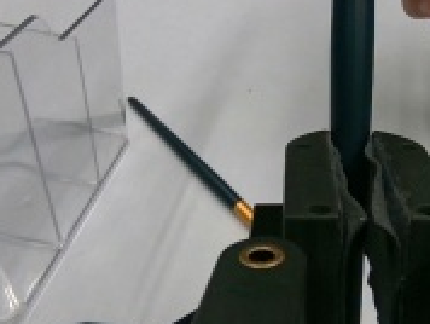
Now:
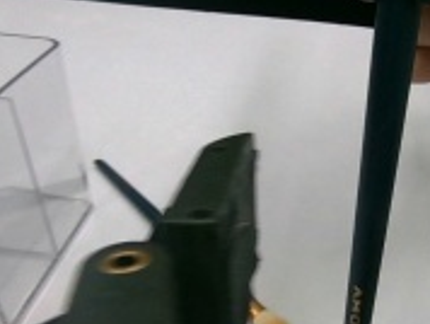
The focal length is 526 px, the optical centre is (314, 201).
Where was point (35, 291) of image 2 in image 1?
[82, 213]
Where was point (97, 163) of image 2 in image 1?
[130, 100]
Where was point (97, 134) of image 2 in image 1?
[127, 71]
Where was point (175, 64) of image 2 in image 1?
[197, 7]
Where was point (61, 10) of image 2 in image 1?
out of view
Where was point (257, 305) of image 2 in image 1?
hidden
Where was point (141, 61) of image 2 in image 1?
[164, 2]
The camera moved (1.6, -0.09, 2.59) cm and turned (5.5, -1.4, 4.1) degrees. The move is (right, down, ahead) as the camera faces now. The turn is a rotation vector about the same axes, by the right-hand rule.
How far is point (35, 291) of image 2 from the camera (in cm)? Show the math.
Same point in image 1: (82, 213)
Lens distortion: small
Without the rotation = (82, 213) rotated by (-5.5, 1.4, -4.1) degrees = (99, 279)
Shift in x = 99 - 35 = 64 px
Pixels from centre = 99 - 314 = -215 px
Depth = (focal length * move right - pixels from centre * move ahead) / shift = (526 * 1.6 - (-215) * 2.59) / 64 = (841.6 - (-556.85)) / 64 = 1398.45 / 64 = 21.9 cm
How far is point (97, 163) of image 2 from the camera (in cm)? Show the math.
Same point in image 1: (130, 100)
Lens distortion: small
Without the rotation = (130, 100) rotated by (-5.5, 1.4, -4.1) degrees = (142, 165)
Shift in x = 142 - 97 = 45 px
Pixels from centre = 142 - 314 = -172 px
Depth = (focal length * move right - pixels from centre * move ahead) / shift = (526 * 1.6 - (-172) * 2.59) / 45 = (841.6 - (-445.48)) / 45 = 1287.08 / 45 = 28.6 cm
